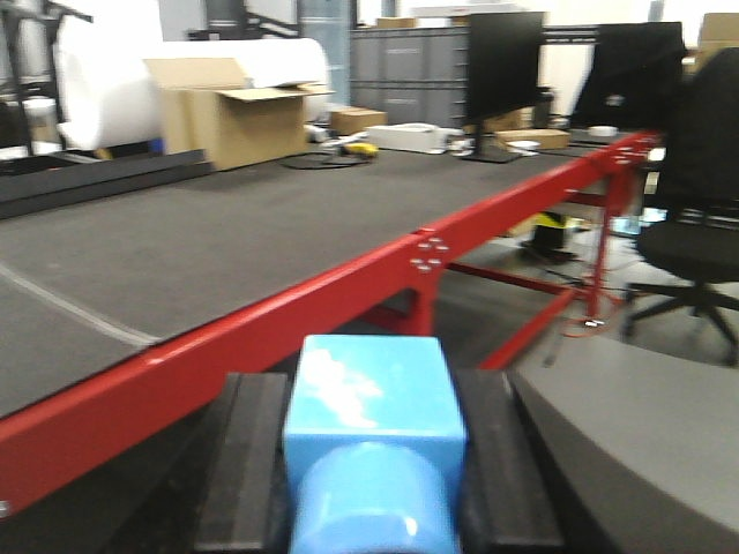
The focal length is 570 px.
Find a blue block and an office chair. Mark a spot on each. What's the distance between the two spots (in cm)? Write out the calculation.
Blue block: at (372, 409), depth ~ 9.9 cm
Office chair: at (704, 173), depth ~ 228.4 cm
Gap across the image ~ 136.2 cm
Depth gap = 228.4 - 9.9 = 218.5 cm
Total distance = sqrt(gap across the image**2 + depth gap**2) = sqrt(136.2**2 + 218.5**2) = 257.5 cm
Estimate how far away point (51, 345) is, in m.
0.765
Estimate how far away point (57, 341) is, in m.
0.780
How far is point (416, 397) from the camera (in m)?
0.104
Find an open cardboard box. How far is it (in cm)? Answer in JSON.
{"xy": [232, 115], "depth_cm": 172.0}
